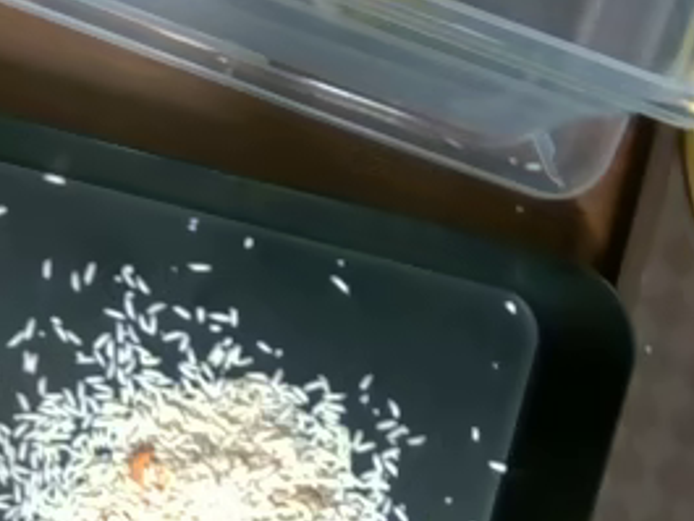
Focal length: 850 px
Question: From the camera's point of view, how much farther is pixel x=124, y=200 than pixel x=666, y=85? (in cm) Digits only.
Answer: 7.5

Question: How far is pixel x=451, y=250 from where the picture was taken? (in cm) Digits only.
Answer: 26.6

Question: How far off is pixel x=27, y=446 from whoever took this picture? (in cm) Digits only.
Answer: 25.2

